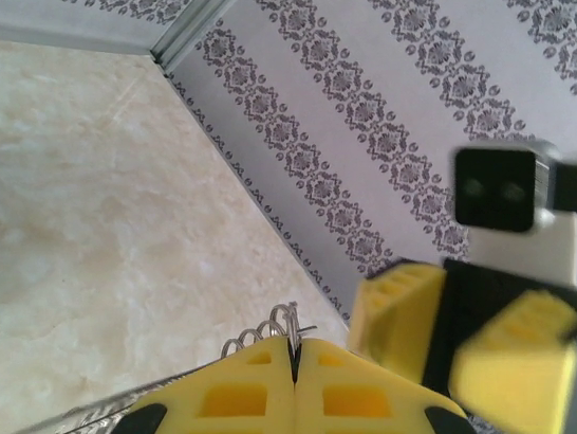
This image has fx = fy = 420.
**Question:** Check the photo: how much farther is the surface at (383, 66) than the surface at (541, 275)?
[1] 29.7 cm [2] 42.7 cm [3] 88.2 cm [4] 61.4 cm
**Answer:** [2]

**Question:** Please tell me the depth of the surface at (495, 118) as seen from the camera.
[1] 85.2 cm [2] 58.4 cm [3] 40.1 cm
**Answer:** [2]

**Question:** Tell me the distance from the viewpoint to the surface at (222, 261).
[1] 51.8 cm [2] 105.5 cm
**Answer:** [1]

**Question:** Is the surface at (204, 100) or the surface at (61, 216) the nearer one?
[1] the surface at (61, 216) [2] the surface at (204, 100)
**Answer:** [1]

